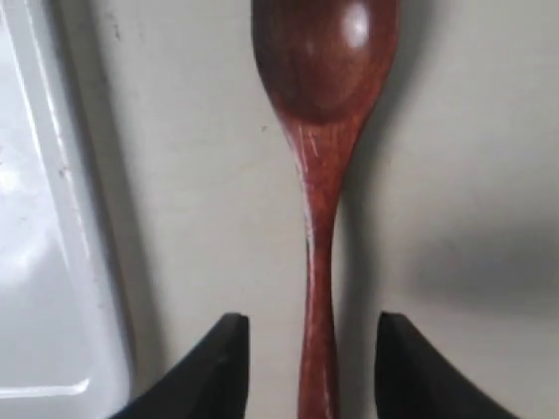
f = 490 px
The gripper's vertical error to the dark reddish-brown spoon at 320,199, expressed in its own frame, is one inch up.
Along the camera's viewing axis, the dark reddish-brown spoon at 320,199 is six inches out.
